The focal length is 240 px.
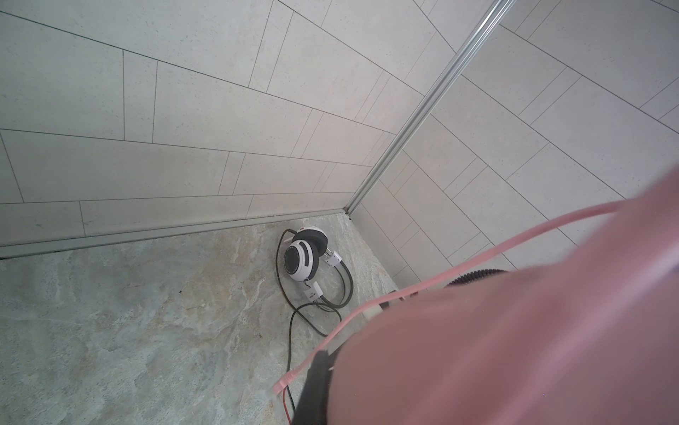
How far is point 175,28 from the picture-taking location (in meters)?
0.32

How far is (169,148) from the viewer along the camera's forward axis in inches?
17.11

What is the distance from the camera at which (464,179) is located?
0.71 metres

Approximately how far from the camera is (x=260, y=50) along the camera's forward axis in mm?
396

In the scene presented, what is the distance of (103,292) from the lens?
0.41 meters

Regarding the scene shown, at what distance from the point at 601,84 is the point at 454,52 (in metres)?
0.32

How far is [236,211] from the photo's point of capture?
0.66 meters

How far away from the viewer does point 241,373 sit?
437mm

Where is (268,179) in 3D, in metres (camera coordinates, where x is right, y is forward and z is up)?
(-0.161, 0.638, 0.115)

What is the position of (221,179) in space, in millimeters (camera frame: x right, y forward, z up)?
(-248, 552, 100)

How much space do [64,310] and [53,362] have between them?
74mm

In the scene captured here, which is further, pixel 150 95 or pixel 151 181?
pixel 151 181

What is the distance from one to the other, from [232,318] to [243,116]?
37.9 cm

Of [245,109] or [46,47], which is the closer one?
[46,47]

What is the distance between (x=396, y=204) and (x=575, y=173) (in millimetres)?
461

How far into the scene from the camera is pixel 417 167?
80.6cm

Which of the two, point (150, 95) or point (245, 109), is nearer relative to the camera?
point (150, 95)

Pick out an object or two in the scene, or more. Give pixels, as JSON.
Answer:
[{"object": "all-pink plastic headset", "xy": [515, 350]}]
